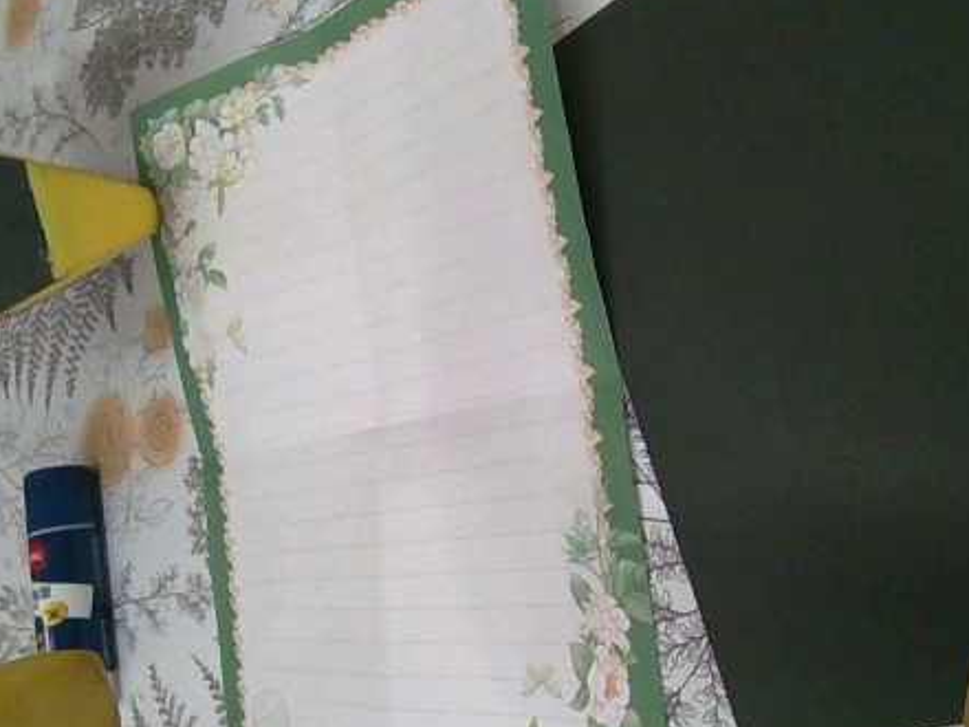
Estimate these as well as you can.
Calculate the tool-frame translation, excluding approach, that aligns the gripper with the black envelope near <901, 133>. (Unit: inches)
You'd move 2.8in to the right and 1.6in up.
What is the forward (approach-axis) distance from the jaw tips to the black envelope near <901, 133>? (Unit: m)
I'd say 0.102m.
